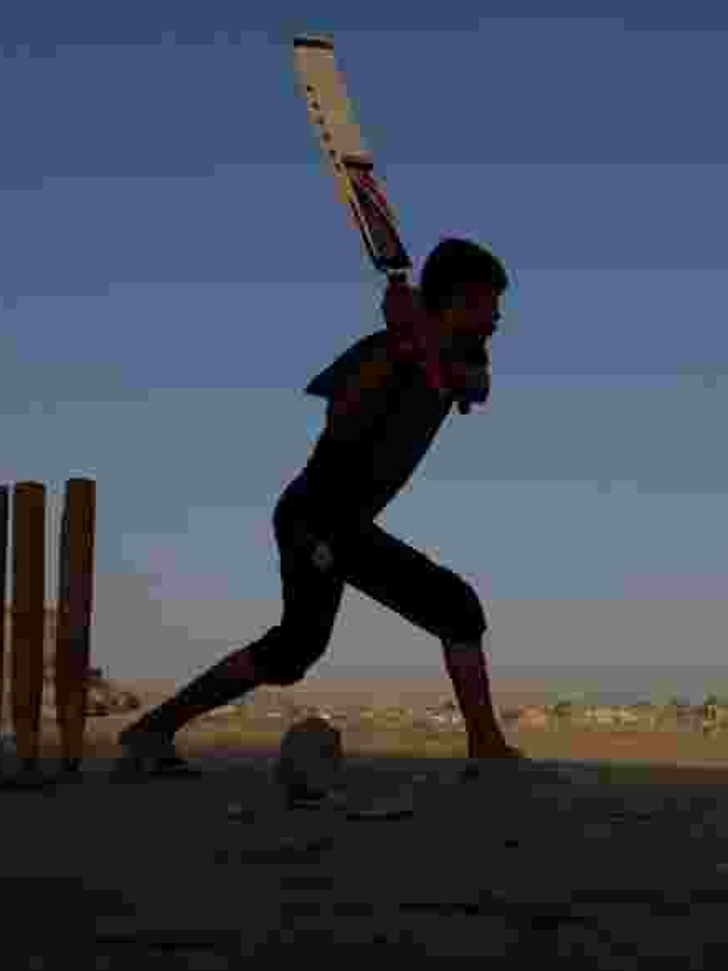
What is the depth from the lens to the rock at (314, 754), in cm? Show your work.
Edges: (310, 716), (310, 801)
True span across the line of sight: about 31.9 cm
Apparent span = 801 - 716 = 85 px
Focal length: about 1810 px
Depth = focal length * true span / apparent span = 1810 * 31.9 / 85 = 679.3 cm
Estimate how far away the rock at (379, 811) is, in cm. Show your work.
Edges: (347, 812), (413, 812)
True span across the line of sight: about 20.1 cm
Apparent span = 413 - 347 = 66 px
Depth = focal length * true span / apparent span = 1810 * 20.1 / 66 = 551.2 cm
